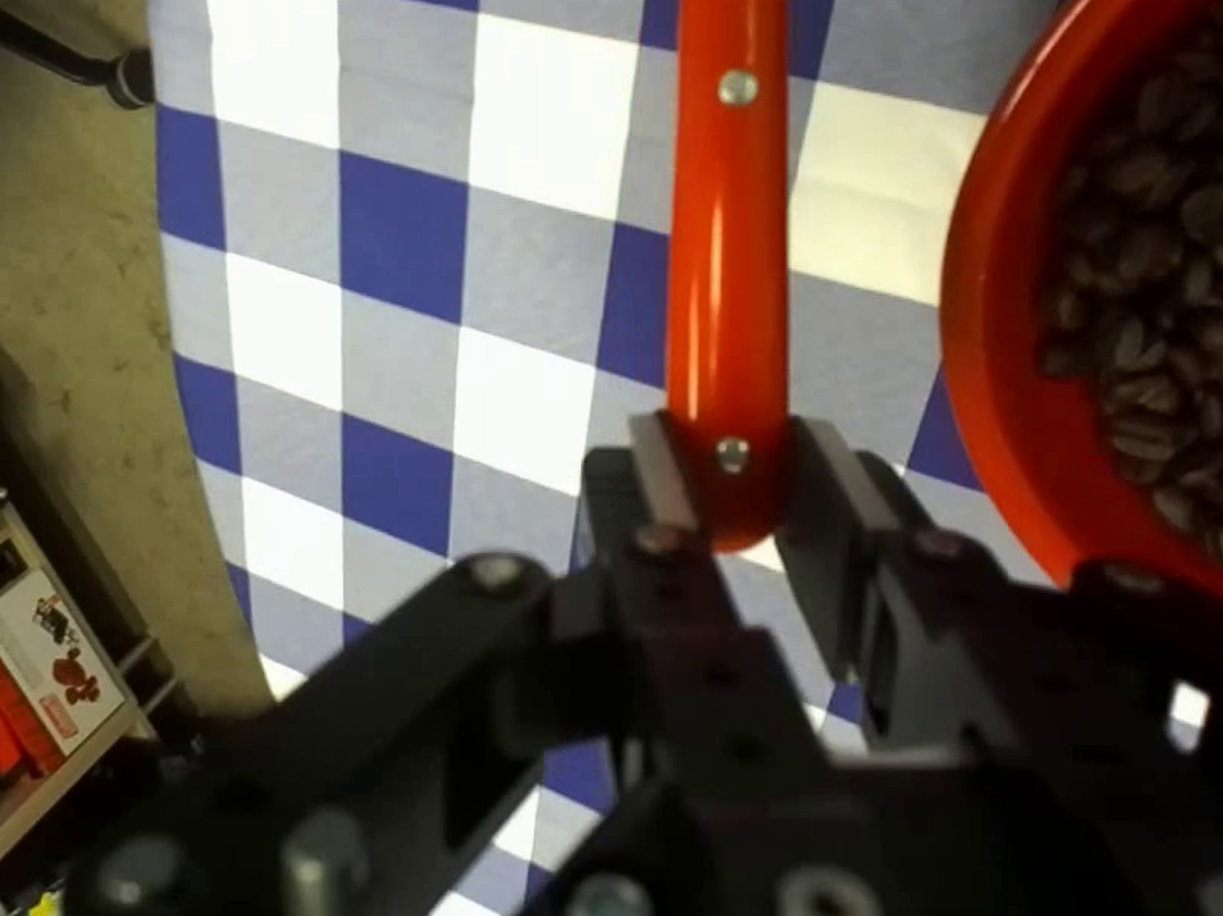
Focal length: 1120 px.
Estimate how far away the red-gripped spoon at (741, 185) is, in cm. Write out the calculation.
Physical span ≈ 1.6 cm
Edge pixels: (673, 185), (787, 185)
Apparent span = 787 - 673 = 114 px
Depth = focal length * physical span / apparent span = 1120 * 1.6 / 114 = 15.7 cm
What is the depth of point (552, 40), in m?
0.262
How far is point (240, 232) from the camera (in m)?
0.338
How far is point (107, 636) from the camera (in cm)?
197.1
